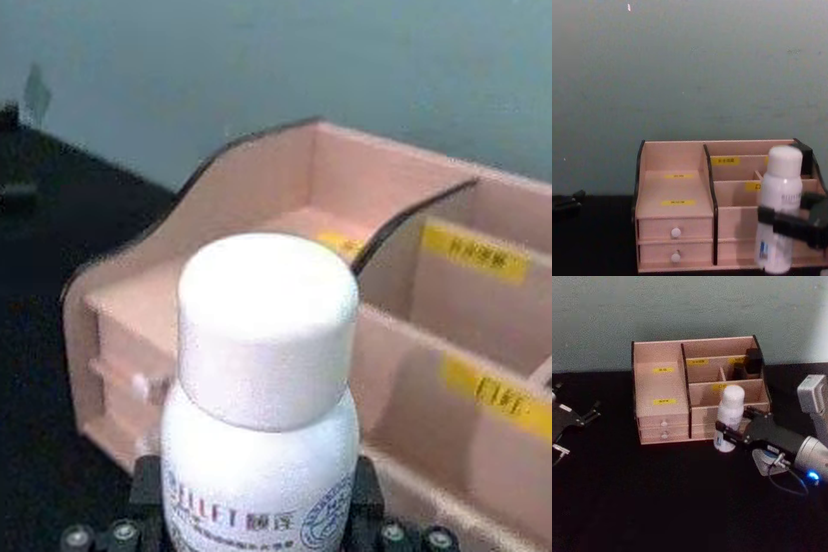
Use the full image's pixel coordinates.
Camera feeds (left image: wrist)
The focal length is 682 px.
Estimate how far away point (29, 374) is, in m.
0.412
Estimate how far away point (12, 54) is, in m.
0.845
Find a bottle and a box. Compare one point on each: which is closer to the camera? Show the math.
Bottle: at (261, 373), depth ≈ 11.3 cm
Box: at (502, 484), depth ≈ 25.8 cm
Compare the depths: 11.3 < 25.8
Closer to the camera: bottle
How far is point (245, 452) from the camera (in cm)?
12.0
